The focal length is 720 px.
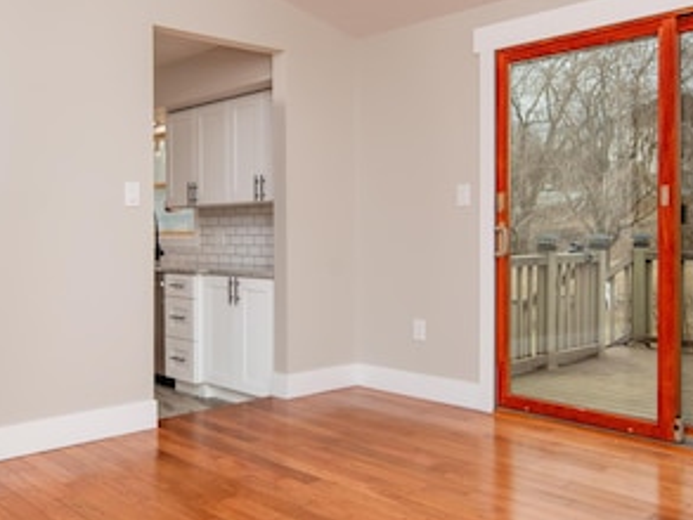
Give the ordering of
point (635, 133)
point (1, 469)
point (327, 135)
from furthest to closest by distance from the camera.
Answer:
point (327, 135) > point (635, 133) > point (1, 469)

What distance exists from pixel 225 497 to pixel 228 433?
2.97ft

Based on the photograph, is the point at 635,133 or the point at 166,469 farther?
the point at 635,133

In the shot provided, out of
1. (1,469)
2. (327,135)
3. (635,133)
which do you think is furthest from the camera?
(327,135)

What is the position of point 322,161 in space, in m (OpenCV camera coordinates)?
(-0.17, -0.64, 4.63)

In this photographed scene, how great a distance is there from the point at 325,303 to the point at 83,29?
7.30ft

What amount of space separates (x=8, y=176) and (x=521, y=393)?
2.94m

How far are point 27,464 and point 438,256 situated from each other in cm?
254

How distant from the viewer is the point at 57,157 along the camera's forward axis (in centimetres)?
335

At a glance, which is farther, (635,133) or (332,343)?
(332,343)

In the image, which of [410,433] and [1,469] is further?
[410,433]

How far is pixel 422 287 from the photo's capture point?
453 centimetres

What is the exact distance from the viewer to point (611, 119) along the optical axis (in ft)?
12.6

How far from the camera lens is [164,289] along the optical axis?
526cm

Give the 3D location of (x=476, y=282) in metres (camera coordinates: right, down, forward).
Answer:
(0.73, 0.12, 4.26)

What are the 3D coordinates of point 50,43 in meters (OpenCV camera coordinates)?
(-1.42, -1.04, 3.30)

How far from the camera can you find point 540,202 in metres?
4.07

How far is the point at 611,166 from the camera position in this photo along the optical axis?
3823 millimetres

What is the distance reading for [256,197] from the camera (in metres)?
4.87

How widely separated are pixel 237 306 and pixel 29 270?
1662 mm

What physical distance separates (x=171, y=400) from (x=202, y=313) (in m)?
0.63

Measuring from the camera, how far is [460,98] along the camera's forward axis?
4310 mm

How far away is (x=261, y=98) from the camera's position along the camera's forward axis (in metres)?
4.83
